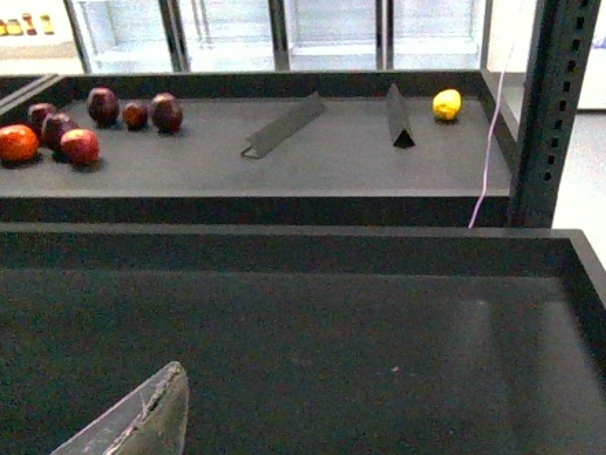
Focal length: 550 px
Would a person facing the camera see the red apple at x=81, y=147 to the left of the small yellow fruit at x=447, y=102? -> no
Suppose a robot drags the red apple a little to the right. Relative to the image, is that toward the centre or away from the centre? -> toward the centre
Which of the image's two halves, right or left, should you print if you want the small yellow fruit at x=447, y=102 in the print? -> right
